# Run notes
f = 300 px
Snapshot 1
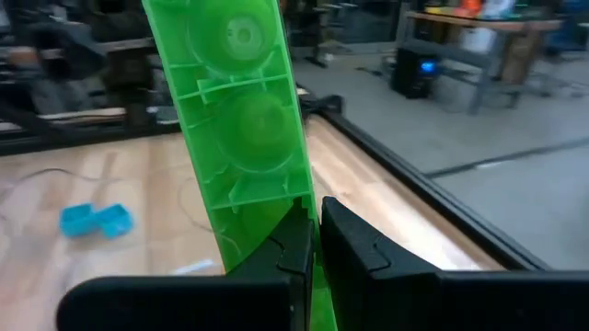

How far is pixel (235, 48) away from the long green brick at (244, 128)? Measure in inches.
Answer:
1.0 in
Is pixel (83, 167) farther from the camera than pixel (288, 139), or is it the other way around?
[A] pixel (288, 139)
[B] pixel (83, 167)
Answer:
B
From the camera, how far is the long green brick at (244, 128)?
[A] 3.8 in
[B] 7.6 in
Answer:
A
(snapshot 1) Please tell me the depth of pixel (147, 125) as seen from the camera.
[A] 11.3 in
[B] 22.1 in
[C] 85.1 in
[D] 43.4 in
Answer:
B
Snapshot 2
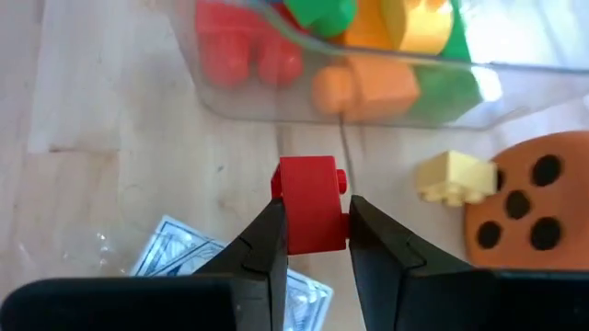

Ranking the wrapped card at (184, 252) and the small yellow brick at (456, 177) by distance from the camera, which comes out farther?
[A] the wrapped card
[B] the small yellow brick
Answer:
B
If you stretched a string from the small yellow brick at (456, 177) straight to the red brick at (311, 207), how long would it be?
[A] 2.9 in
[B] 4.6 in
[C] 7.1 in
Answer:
B
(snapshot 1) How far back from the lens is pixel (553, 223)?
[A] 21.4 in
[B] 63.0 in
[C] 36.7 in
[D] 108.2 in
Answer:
B
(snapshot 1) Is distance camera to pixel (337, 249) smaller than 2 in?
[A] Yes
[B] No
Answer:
B
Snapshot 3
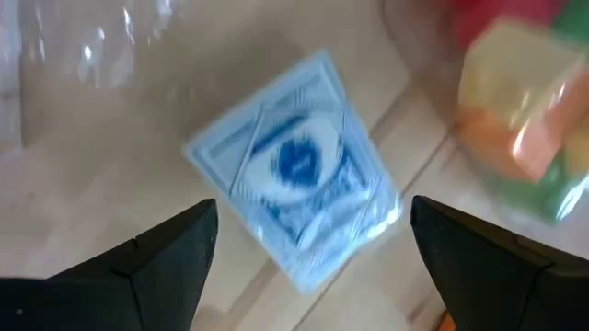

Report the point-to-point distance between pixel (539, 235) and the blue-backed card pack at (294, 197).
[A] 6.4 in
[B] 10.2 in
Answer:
B
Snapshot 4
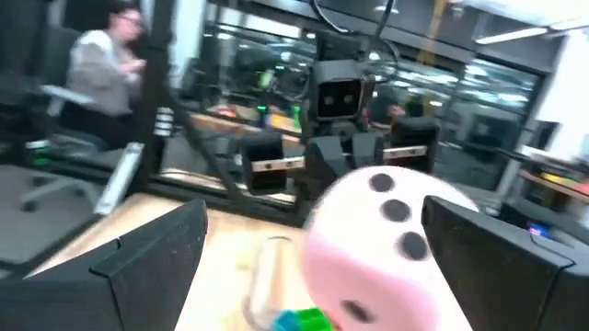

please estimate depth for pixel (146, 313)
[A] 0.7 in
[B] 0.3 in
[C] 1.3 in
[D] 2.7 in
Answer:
D
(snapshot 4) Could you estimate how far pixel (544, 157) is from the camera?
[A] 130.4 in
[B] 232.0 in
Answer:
A
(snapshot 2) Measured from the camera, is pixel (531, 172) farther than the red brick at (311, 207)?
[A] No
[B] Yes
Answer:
B
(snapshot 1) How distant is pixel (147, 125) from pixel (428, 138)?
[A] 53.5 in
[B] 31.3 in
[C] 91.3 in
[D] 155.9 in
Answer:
C
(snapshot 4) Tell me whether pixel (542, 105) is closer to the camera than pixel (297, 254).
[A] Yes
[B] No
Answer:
B
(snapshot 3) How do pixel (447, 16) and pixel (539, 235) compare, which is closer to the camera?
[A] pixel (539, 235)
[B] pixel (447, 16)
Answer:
B
